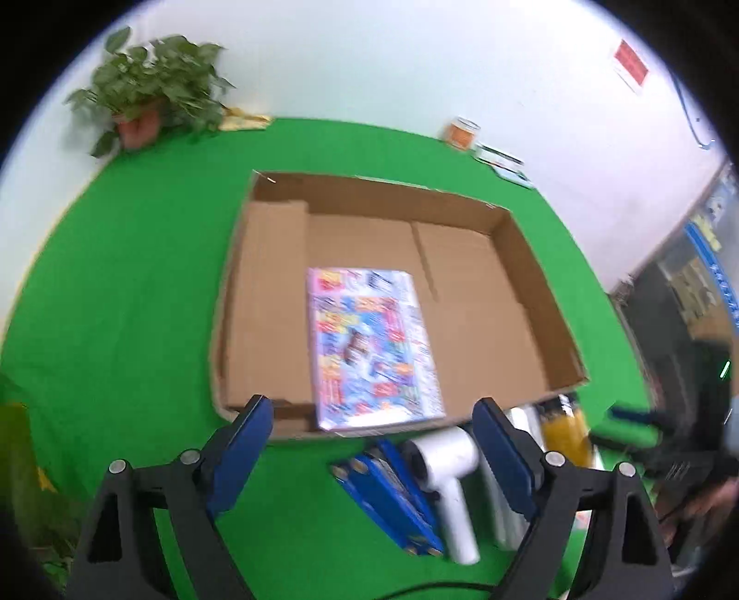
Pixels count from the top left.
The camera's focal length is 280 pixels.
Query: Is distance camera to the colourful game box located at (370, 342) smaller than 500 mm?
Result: Yep.
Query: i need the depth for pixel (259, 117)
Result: ~61.7 cm.
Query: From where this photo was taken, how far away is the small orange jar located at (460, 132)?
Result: ~70.9 cm.
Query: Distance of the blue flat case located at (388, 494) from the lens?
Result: ~21.8 cm.
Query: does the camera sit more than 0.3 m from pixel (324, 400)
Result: Nope.
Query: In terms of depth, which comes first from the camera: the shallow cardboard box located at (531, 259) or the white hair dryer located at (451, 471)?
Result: The white hair dryer.
